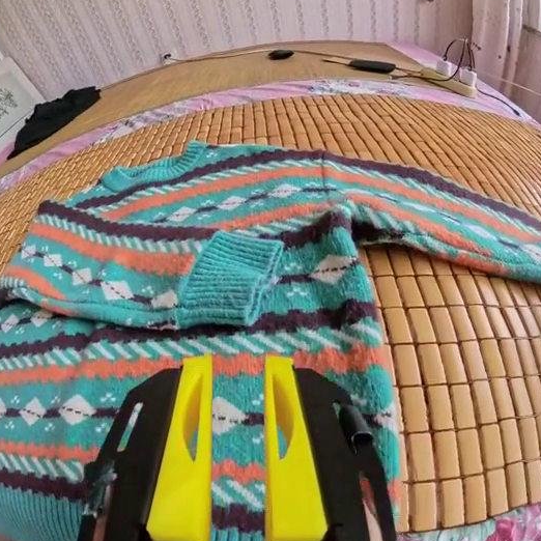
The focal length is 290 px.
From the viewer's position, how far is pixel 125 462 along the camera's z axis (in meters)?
0.06

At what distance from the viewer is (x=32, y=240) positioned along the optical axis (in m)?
0.40

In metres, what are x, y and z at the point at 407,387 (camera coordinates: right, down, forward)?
(0.124, 0.095, 0.228)

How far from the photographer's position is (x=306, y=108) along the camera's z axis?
0.64 metres

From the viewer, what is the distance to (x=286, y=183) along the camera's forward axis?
1.320 ft

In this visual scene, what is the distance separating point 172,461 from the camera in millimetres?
61

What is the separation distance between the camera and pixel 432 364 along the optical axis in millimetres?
238

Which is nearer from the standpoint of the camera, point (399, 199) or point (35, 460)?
point (35, 460)

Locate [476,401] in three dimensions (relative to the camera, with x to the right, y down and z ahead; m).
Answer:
(0.192, 0.102, 0.210)

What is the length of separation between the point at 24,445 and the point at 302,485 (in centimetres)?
32.5

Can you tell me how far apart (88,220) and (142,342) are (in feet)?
0.90

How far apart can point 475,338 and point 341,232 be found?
17.0 cm

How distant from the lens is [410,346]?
25.1 centimetres

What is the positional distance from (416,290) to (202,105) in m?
0.75

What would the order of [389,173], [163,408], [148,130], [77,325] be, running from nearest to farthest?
1. [163,408]
2. [77,325]
3. [389,173]
4. [148,130]

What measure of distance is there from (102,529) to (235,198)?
0.40 meters

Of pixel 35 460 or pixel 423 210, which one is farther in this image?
pixel 423 210

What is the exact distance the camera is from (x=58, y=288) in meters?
0.32

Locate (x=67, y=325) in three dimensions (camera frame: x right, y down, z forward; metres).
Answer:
(-0.241, 0.052, 0.290)

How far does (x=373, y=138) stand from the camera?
1.719 feet

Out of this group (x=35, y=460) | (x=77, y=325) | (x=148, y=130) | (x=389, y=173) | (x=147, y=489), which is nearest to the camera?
(x=147, y=489)

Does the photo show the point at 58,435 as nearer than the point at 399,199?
Yes

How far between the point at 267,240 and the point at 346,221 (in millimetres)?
84
